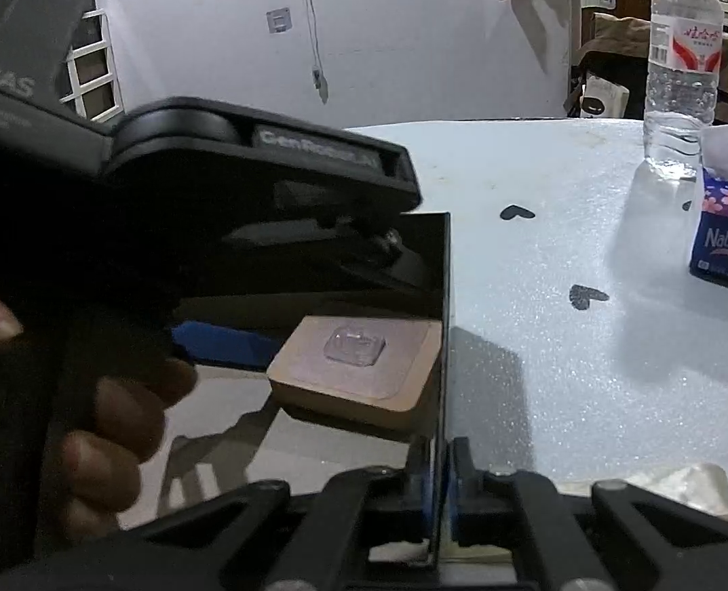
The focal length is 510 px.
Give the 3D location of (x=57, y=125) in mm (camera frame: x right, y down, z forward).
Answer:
(-73, -40, 97)

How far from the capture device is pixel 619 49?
34.91 inches

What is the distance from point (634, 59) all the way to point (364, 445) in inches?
41.71

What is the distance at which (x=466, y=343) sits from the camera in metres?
0.260

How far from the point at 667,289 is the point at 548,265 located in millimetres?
79

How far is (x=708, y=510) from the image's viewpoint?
5.58 inches

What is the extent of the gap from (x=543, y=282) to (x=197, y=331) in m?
0.200

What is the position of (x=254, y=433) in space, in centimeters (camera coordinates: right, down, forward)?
(-5.3, 6.4, 23.0)

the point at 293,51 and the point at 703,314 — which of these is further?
the point at 293,51

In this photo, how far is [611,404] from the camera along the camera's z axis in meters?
0.208

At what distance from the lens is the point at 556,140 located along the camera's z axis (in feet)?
1.631

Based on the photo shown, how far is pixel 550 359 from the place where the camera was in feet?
0.788

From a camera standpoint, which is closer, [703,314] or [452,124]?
[703,314]

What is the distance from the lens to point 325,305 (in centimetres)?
27.3

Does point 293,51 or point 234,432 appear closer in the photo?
point 234,432

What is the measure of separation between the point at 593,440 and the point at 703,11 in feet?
1.236

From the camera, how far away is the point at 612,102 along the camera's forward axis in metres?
0.936

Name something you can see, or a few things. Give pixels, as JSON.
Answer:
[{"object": "black box", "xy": [444, 328]}]
